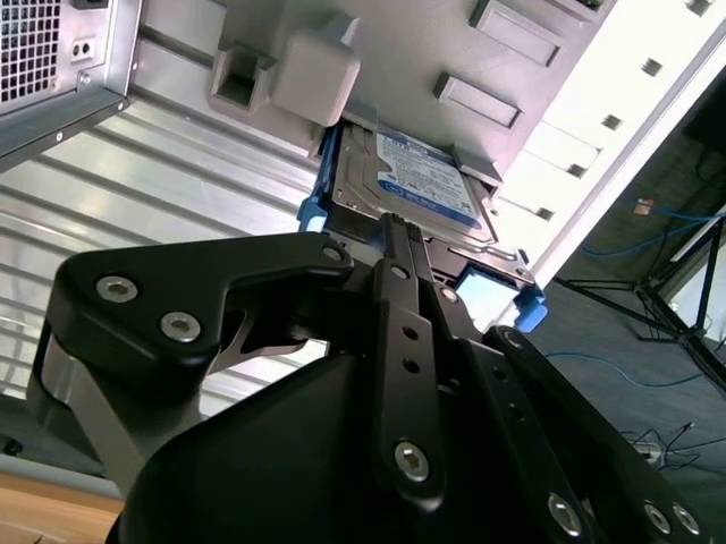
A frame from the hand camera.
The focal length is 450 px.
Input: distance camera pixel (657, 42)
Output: 28.8 centimetres or so.
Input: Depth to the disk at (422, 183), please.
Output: The depth is 24.2 centimetres.
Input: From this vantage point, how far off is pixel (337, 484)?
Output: It's 6.4 centimetres away.
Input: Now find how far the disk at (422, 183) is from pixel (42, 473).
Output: That's roughly 93.2 centimetres.
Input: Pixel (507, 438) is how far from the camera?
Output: It's 7.6 centimetres away.
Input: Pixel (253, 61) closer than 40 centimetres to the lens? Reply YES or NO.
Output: YES.
